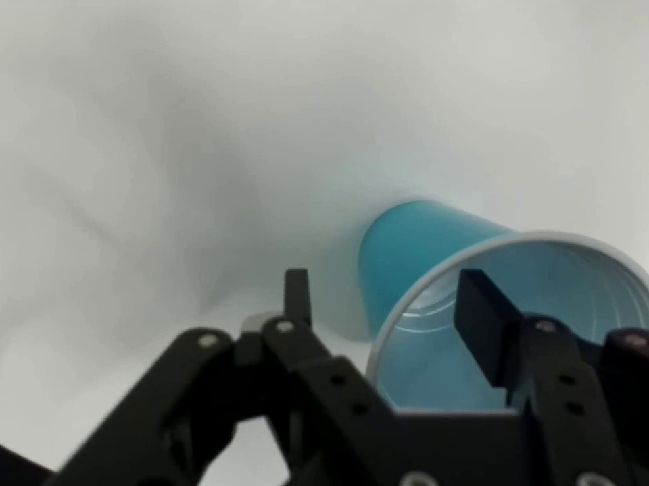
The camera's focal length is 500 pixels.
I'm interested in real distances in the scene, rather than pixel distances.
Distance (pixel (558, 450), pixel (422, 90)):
0.196 m
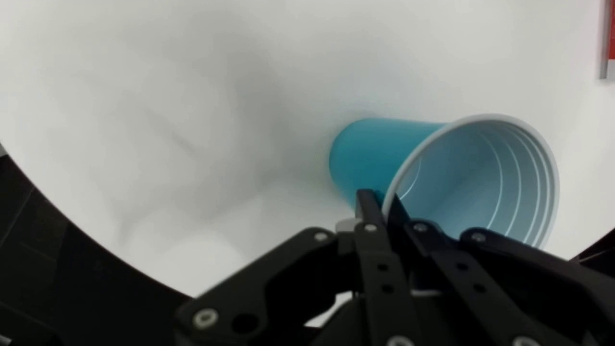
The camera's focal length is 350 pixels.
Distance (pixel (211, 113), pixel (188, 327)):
0.211 m
